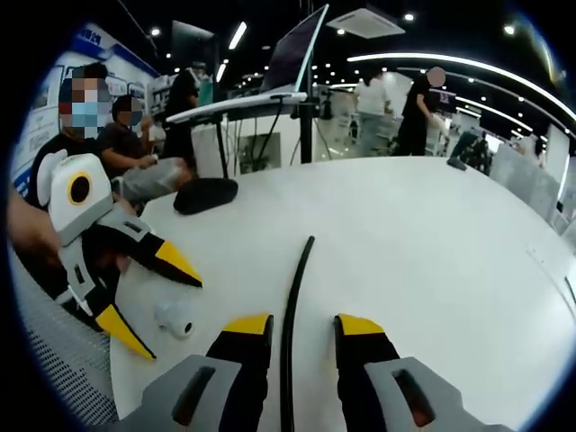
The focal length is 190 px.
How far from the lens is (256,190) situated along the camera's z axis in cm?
29.1

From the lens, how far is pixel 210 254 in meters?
0.18

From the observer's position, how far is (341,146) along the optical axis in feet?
12.43

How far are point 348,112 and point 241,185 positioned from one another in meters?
4.95

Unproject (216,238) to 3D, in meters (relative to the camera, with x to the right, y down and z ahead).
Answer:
(-0.085, 0.016, 0.196)

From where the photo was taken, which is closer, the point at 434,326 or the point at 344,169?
the point at 434,326

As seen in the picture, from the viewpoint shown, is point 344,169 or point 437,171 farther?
point 437,171

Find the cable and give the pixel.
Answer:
[297, 280]

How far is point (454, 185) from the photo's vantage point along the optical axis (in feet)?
1.15

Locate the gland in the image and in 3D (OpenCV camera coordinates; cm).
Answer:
[175,317], at (-9.1, 7.1, 11.3)

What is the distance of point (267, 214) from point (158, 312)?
0.17m

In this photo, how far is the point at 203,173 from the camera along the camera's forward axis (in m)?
1.56

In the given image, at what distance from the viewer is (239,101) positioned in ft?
0.90

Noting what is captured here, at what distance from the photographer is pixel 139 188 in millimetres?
831

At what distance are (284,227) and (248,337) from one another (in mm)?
143

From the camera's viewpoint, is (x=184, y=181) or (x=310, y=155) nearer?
(x=310, y=155)

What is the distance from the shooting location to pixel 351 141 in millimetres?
4079

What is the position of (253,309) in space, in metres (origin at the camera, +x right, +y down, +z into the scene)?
(-0.031, 0.063, 0.130)

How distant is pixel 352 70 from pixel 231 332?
598.5 cm
